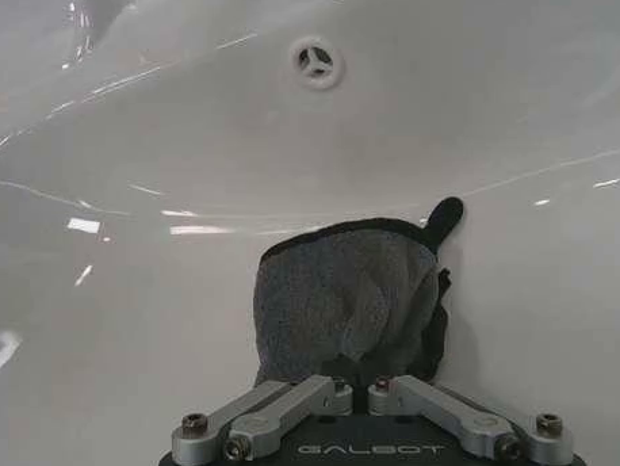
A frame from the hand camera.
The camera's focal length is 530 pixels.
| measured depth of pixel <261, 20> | 28 cm |
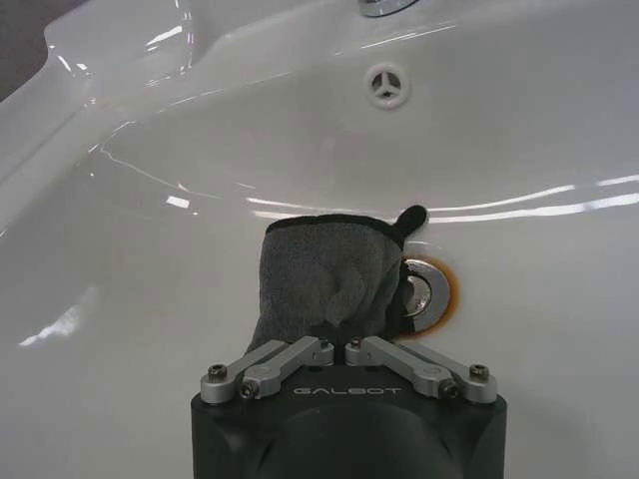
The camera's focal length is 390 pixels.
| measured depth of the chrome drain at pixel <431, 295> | 25 cm |
